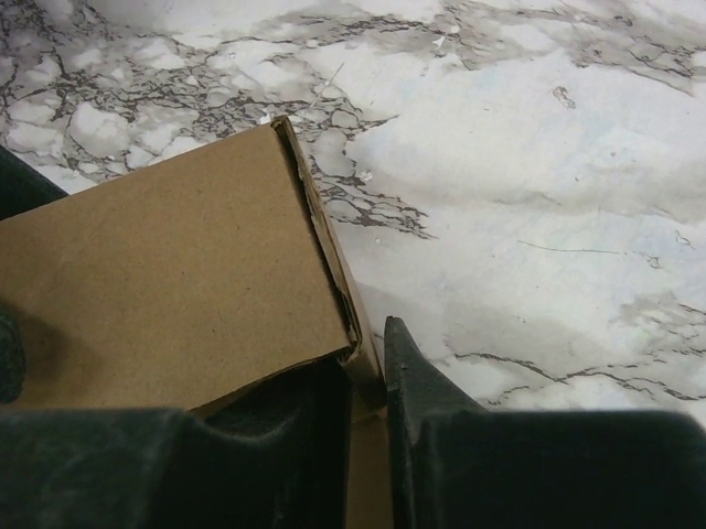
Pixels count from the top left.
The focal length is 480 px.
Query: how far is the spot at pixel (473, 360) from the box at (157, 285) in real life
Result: 111 mm
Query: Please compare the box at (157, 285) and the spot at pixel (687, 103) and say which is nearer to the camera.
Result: the box at (157, 285)
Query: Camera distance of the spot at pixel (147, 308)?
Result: 84 mm
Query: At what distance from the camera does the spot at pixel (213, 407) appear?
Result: 77 mm
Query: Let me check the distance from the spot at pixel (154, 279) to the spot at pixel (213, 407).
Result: 25 mm
